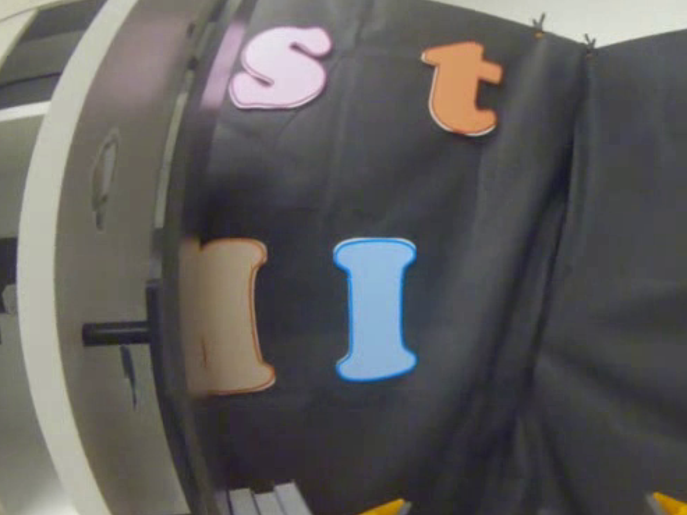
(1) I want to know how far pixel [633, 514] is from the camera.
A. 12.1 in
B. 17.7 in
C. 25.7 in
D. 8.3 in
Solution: C. 25.7 in
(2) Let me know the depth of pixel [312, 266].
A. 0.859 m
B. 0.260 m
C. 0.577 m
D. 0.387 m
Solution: A. 0.859 m
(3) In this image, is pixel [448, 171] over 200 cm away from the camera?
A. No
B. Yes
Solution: A. No
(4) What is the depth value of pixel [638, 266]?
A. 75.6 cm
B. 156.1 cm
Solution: A. 75.6 cm
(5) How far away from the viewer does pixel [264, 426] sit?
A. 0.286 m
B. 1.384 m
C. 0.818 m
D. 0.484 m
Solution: C. 0.818 m
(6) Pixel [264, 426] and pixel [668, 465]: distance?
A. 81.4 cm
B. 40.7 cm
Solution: A. 81.4 cm
